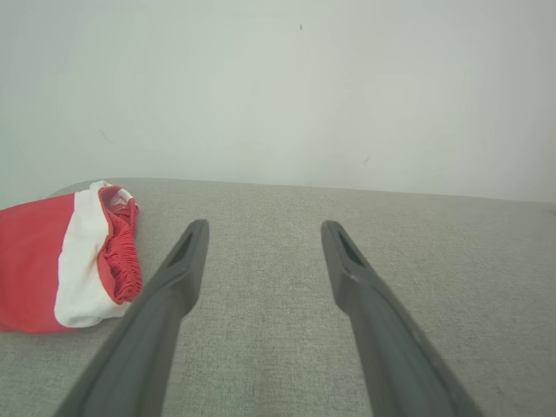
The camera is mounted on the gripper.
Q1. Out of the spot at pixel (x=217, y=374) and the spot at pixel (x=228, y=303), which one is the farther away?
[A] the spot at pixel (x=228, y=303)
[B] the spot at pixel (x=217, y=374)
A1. [A]

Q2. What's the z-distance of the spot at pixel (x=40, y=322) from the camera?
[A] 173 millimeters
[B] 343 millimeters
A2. [A]

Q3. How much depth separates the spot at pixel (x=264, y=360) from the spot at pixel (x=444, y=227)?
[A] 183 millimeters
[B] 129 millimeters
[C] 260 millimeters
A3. [A]

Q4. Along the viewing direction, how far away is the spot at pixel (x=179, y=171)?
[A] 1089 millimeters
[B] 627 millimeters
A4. [B]

